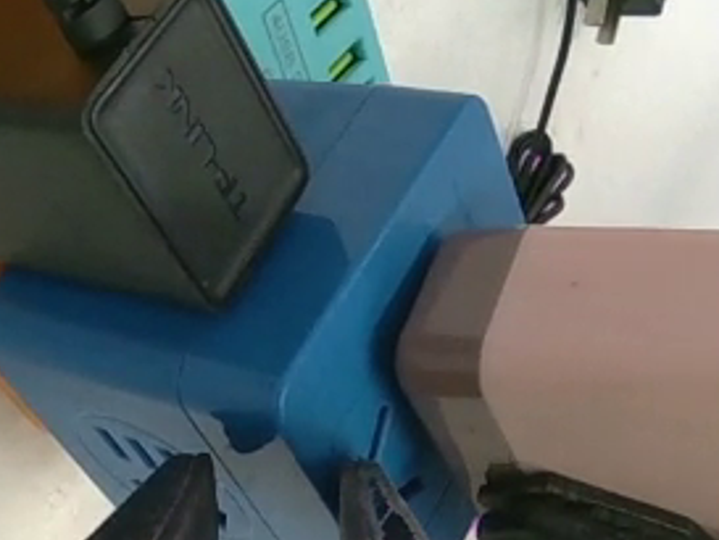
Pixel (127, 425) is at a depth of 153 mm.
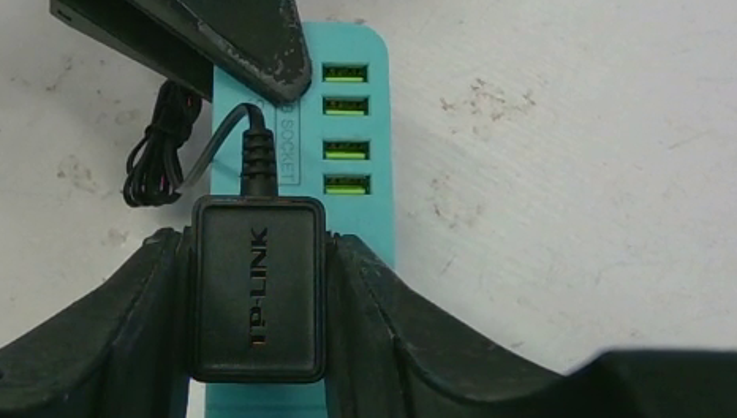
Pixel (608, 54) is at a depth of 304 mm.
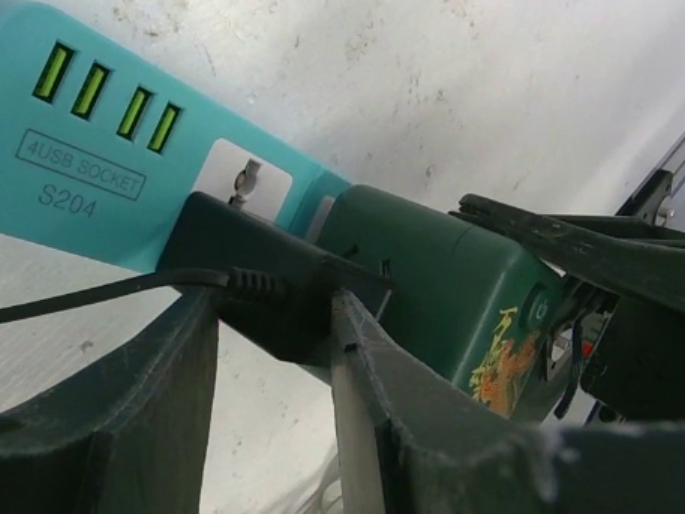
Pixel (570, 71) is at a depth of 369 mm.
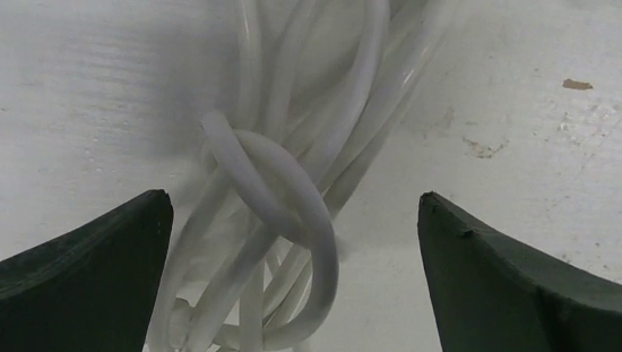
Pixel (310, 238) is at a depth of 134 mm.
